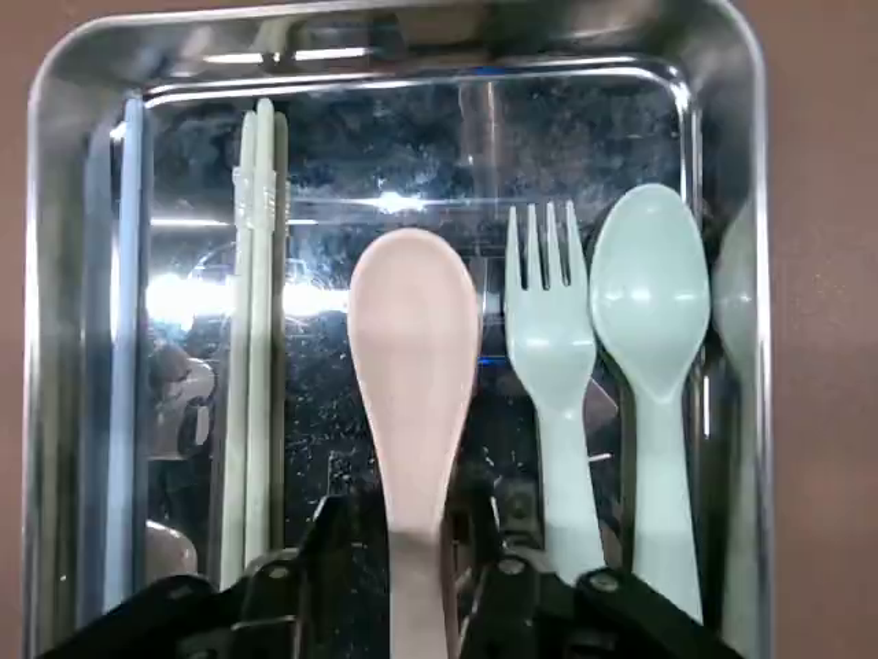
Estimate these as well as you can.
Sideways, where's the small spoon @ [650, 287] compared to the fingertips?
About 66 mm to the right.
